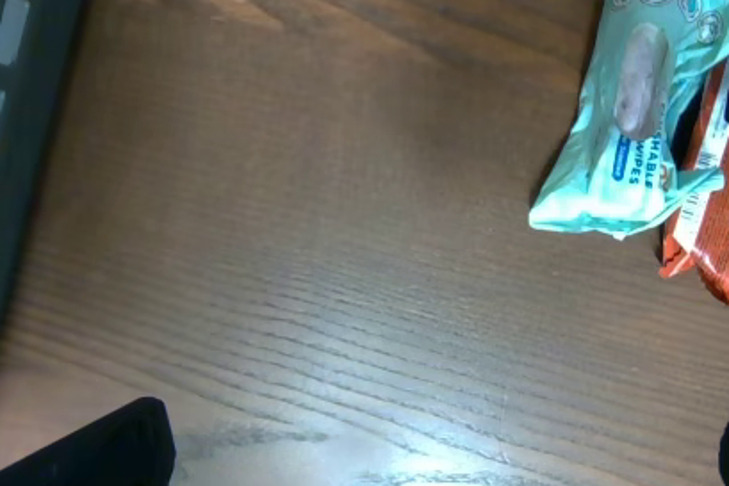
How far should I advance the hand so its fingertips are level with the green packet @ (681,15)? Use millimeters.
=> roughly 166 mm
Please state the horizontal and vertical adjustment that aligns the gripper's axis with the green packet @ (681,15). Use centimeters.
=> 9.3 cm right; 4.9 cm up
